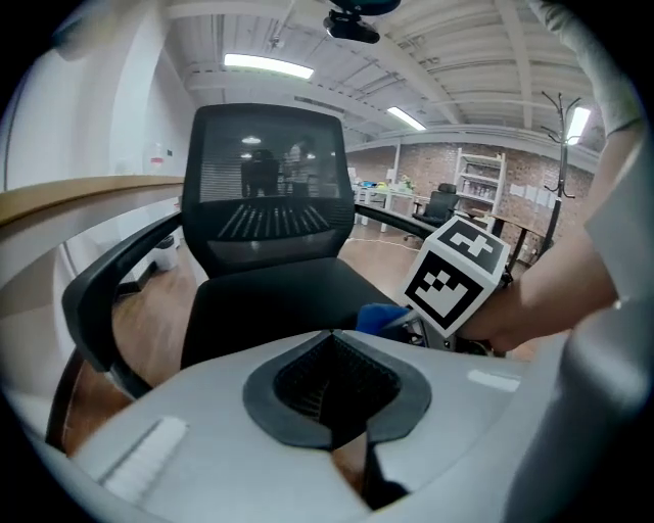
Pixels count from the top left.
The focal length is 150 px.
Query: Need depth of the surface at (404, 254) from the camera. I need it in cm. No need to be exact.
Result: That's 190 centimetres.
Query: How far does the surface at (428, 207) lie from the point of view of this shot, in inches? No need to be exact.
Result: Maybe 95 inches.
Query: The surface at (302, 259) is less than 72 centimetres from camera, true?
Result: yes
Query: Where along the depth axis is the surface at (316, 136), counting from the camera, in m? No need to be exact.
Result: It's about 0.43 metres away.
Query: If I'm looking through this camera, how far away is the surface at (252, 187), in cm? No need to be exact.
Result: Somewhere near 37 centimetres.
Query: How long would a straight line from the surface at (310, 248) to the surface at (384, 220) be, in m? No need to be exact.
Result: It comes to 0.25 metres.
